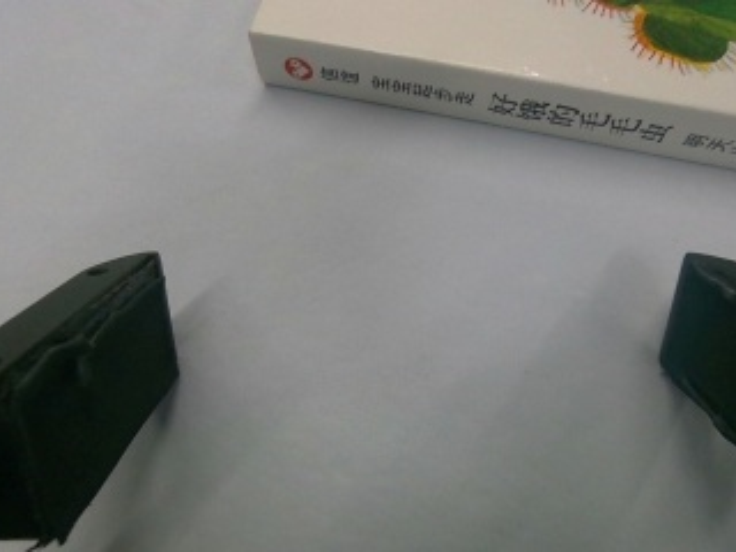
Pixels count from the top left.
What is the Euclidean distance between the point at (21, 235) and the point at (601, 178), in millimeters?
128
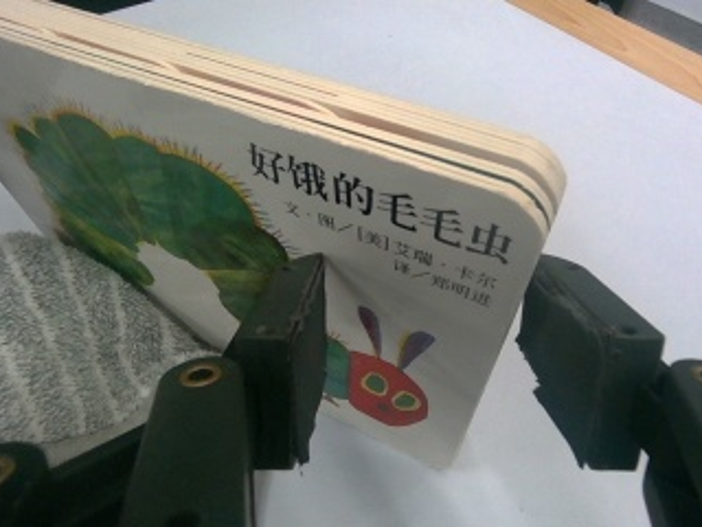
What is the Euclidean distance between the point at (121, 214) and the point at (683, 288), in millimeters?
226
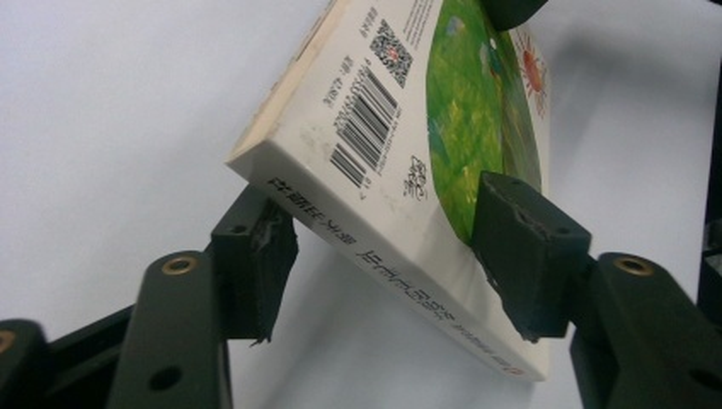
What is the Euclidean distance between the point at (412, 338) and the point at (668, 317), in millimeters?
94
